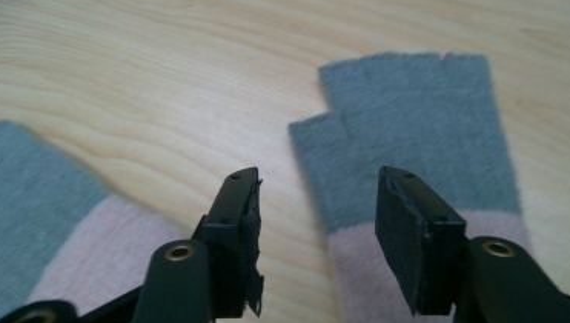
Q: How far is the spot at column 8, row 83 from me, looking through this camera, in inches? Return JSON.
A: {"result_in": 9}
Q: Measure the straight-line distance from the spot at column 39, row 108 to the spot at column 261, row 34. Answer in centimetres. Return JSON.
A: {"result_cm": 15}
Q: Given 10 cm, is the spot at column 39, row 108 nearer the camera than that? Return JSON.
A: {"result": false}
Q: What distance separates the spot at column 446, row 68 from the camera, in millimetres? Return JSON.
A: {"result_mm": 192}
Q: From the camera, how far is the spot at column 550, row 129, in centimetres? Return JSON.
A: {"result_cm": 17}
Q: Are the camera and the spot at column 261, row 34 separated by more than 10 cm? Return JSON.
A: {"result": true}
